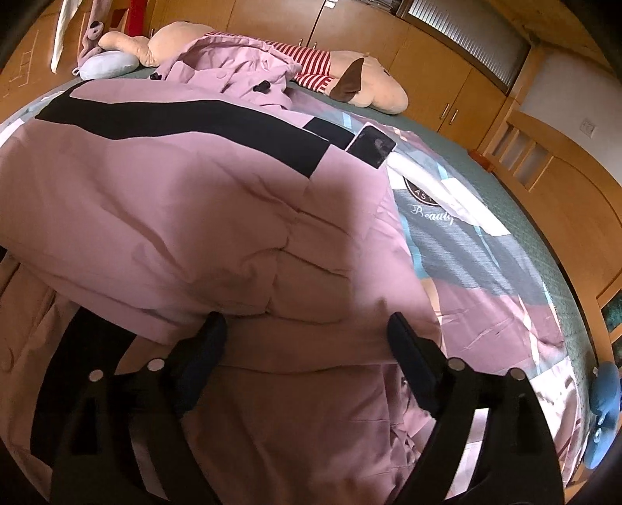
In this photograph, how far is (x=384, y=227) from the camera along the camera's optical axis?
0.158m

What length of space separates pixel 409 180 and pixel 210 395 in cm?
34.0

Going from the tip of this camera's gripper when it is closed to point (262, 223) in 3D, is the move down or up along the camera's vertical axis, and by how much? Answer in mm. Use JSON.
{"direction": "up", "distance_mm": 51}

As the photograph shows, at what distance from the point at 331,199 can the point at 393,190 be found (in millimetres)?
207

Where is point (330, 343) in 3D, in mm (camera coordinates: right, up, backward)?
(11, -43, -107)

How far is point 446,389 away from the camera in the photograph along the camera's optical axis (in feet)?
0.201

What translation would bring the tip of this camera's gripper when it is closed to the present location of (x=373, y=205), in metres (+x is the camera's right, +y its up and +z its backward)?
(0.038, 0.066, -0.009)

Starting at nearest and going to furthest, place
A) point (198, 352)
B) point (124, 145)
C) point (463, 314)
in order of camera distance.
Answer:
point (198, 352)
point (124, 145)
point (463, 314)

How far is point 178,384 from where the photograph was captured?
60 mm

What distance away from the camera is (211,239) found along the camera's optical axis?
10.4 centimetres

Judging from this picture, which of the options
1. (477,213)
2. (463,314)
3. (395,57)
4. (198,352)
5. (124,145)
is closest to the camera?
(198,352)

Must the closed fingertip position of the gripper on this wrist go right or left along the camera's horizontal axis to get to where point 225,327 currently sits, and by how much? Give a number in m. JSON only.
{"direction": "left", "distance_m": 0.037}

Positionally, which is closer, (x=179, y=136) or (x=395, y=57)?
(x=179, y=136)

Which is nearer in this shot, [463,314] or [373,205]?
[373,205]

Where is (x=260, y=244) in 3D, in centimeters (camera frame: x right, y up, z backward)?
(-2.3, 0.5, -11.4)

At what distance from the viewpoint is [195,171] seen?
107 mm

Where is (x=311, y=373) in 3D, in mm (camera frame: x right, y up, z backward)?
(2, -52, -95)

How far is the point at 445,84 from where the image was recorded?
0.798 meters

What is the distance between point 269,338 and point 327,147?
4.47 inches

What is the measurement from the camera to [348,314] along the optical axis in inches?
4.73

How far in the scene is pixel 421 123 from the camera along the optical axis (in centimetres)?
97.4

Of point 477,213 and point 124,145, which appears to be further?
point 477,213

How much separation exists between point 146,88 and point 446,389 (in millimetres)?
269

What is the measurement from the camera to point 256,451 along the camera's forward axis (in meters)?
0.066

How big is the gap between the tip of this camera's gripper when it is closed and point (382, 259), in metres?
0.057

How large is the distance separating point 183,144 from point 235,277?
8.0 centimetres

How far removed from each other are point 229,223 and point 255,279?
2.9 centimetres
